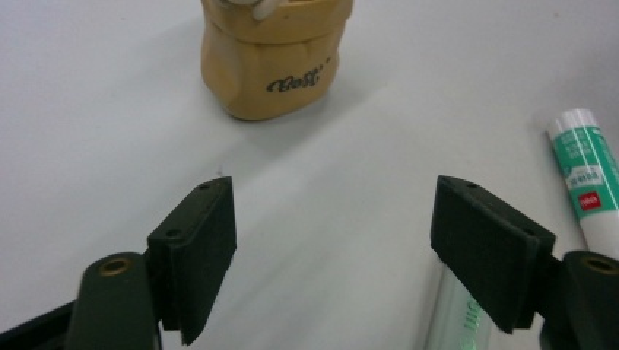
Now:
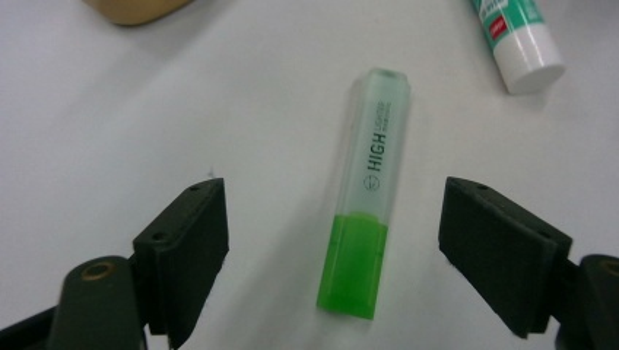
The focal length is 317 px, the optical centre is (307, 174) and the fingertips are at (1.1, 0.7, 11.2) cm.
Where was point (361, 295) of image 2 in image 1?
out of view
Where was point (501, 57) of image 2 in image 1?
[589, 230]
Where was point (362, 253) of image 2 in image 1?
out of view
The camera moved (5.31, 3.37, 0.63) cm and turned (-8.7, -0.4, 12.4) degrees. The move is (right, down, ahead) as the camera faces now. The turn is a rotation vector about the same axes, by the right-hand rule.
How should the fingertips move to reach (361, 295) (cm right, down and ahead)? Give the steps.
In image 1: out of view, so can't triangulate
Depth by eye ≈ 12.6 cm
Right of the camera = (x − centre x) × depth ÷ focal length = (361 − 307) × 12.6 ÷ 317 = 2.1 cm
Down from the camera = (y − centre y) × depth ÷ focal length = (295 − 174) × 12.6 ÷ 317 = 4.8 cm
From the fingertips = (right, down, depth) − fingertips = (2.1, 4.8, 12.6) − (1.1, 0.7, 11.2) = (1.0, 4.1, 1.4) cm
If I closed now, would that point be between the fingertips? no
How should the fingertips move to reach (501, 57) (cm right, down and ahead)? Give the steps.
In image 1: (589, 230)
Lens distortion: small
Corrected for the turn = (589, 230) rotated by (8.7, 0.4, -12.4) degrees = (593, 120)
Shift in x = 593 − 501 = 92 px
Pixels from centre = 593 − 307 = 286 px
Depth = (focal length × move right − pixels from centre × move ahead) ÷ shift = (317 × 5.31 − 286 × 0.63) ÷ 92 = (1683.27 − 180.18) ÷ 92 = 1503.09 ÷ 92 = 16.3 cm
Right of the camera ≈ 10.1 cm
Down from the camera ≈ -6.1 cm
From the fingertips = (right, down, depth) − fingertips = (10.1, -6.1, 16.3) − (1.1, 0.7, 11.2) = (9.0, -6.8, 5.1) cm
If I closed now, would that point be between the fingertips? no
